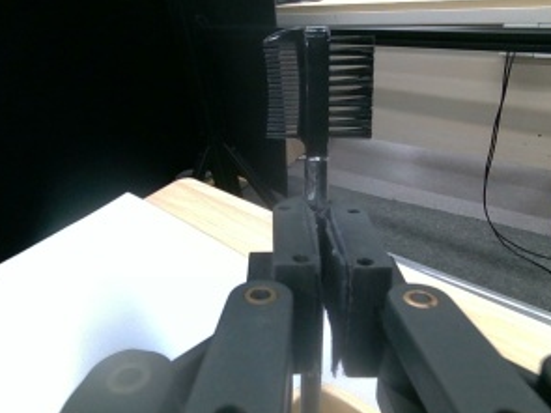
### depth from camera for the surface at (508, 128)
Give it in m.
~1.246 m

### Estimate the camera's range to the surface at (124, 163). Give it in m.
~1.199 m

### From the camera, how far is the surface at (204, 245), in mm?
~483 mm

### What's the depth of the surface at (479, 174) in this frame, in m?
~1.666 m

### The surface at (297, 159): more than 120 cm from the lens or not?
yes

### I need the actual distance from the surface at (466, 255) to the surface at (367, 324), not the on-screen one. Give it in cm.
~142.8 cm

